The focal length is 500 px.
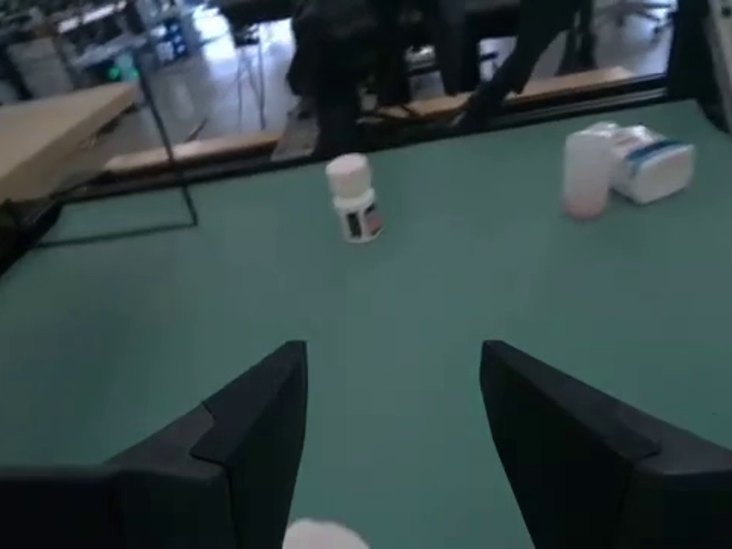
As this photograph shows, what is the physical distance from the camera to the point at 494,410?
0.10 meters

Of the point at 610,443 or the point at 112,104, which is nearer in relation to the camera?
the point at 610,443

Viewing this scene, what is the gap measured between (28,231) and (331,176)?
15.16 inches

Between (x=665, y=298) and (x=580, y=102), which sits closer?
(x=665, y=298)

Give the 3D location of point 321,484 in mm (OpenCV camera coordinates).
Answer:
(-23, 108, 251)

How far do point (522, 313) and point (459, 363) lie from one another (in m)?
0.06

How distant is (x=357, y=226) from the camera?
1.366 feet

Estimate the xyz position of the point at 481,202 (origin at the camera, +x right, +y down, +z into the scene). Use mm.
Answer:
(102, -64, 444)

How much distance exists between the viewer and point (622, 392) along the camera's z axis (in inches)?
10.36

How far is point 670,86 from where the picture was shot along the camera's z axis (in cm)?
52.2

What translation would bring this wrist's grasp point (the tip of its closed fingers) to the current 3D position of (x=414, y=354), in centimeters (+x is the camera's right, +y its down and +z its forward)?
(2.3, 3.0, 20.2)

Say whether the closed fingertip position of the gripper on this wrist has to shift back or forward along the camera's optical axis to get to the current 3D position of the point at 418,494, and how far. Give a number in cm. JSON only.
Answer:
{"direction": "forward", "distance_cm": 12.8}

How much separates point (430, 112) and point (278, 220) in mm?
244

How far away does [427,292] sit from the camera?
359mm

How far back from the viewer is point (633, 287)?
0.33m

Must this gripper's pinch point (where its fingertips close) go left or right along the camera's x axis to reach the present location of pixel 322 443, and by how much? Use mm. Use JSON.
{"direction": "left", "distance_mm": 31}

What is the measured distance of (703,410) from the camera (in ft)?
0.81

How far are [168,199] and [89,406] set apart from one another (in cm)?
31.4

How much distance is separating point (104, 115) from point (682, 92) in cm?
55.5

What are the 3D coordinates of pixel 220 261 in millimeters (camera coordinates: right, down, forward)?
(-133, -12, 446)

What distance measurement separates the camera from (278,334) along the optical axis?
0.35m

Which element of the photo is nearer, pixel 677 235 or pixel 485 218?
pixel 677 235

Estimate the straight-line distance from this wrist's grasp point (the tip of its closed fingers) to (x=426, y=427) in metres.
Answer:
0.17

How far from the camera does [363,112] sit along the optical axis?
1.864 feet

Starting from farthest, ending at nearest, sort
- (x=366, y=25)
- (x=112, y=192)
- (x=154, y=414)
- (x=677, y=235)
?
(x=112, y=192)
(x=366, y=25)
(x=677, y=235)
(x=154, y=414)

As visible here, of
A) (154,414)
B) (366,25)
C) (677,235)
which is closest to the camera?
(154,414)

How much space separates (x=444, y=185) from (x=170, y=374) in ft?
0.98
